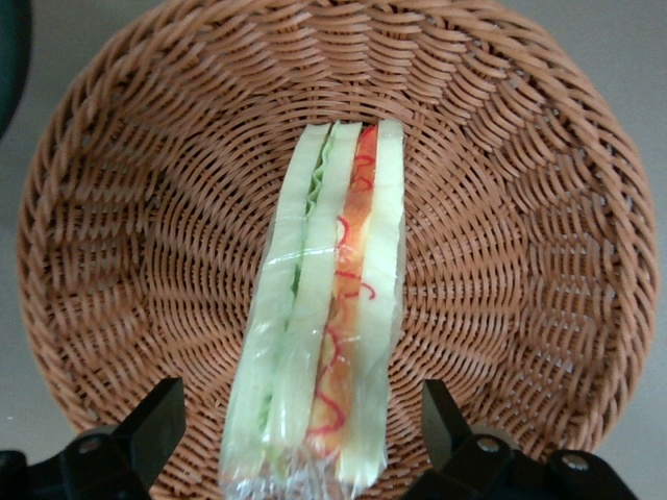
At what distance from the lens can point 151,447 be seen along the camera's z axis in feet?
0.399

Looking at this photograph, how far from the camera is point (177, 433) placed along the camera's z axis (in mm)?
142

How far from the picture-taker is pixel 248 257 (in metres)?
0.220

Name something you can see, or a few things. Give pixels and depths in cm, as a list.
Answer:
- sandwich (324, 333): 13.0 cm

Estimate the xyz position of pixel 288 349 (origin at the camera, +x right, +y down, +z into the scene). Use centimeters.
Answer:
(-1.5, 3.0, 12.9)

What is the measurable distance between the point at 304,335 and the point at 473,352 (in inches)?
5.31

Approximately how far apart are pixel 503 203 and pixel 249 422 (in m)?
0.162

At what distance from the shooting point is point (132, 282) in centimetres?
22.8

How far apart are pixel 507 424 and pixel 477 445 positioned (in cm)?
13.5

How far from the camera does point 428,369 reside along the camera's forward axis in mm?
232

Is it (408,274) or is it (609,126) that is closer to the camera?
(609,126)

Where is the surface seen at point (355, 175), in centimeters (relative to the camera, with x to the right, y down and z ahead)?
(0.8, -3.2, 16.3)

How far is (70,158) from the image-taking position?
6.89 inches

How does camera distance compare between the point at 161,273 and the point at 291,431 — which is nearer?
the point at 291,431

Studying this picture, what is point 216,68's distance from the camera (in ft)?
0.590

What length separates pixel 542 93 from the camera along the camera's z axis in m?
0.160

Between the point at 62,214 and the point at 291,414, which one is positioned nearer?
the point at 291,414

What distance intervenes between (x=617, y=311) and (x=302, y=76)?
0.180 meters
